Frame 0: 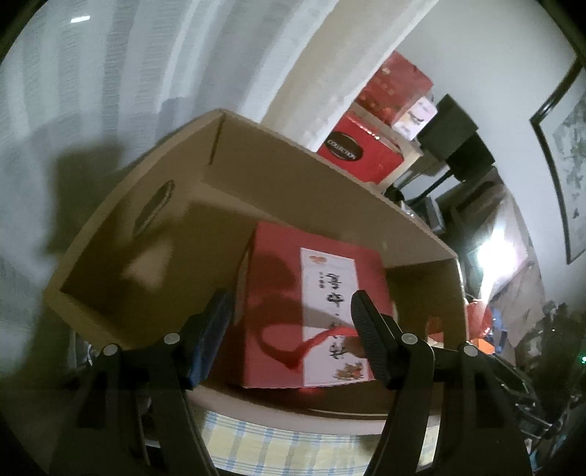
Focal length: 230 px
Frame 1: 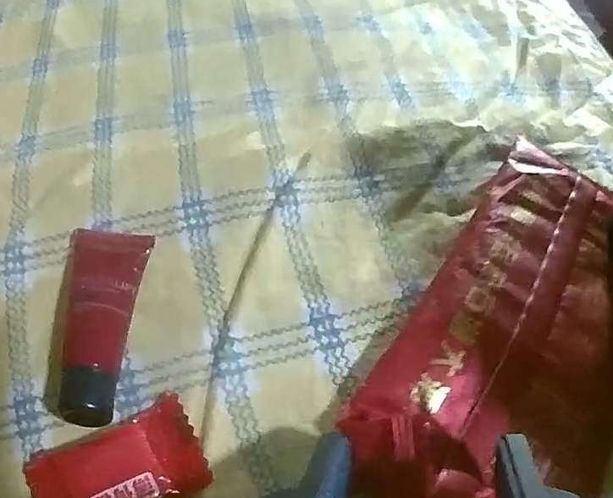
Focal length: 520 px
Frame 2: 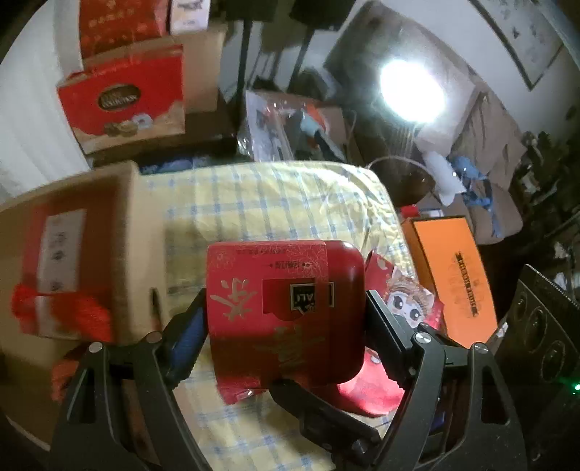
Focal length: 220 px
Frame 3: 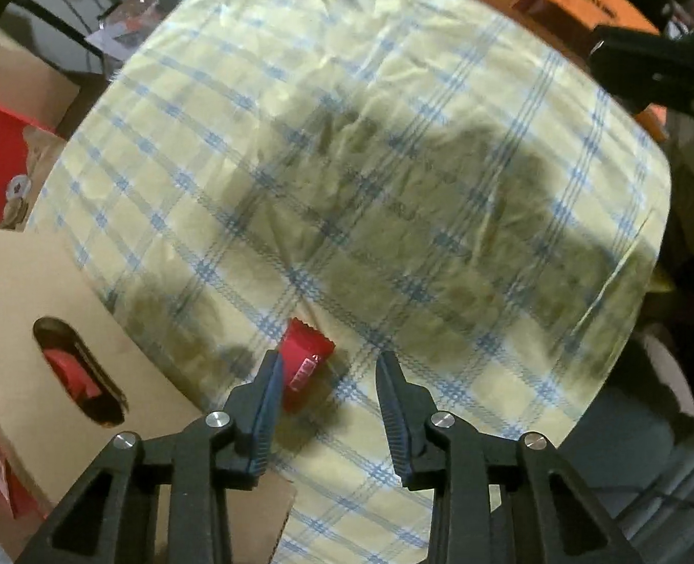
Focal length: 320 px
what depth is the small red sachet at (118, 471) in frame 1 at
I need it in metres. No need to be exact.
0.11 metres
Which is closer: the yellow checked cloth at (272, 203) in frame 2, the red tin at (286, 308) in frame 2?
the red tin
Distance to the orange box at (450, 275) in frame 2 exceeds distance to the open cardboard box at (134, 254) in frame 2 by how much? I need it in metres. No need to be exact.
0.19 metres
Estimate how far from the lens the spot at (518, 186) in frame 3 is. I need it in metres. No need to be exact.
0.15 metres
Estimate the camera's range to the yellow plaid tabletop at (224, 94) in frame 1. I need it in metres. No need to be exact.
0.19 metres
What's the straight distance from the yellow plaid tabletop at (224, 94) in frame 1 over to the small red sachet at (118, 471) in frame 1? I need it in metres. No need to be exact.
0.13 metres
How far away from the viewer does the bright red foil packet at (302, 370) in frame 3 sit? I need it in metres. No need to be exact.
0.15 metres
